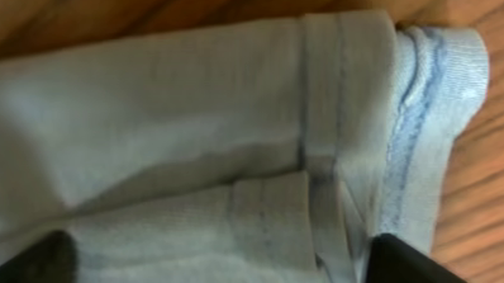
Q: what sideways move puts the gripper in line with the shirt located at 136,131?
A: Maybe 0.017 m left.
